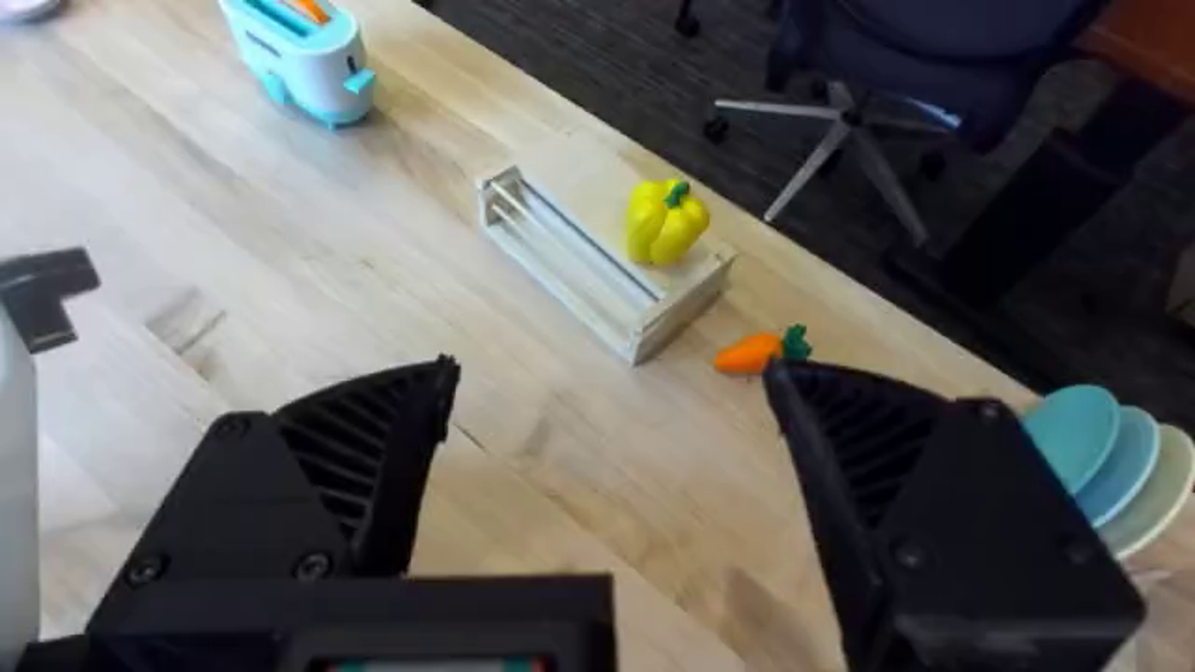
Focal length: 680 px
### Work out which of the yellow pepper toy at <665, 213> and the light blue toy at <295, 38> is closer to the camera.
The yellow pepper toy.

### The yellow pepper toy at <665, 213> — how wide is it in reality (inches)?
About 2.3 inches.

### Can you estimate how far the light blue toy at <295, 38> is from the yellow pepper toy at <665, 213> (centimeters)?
About 34.9 centimeters.

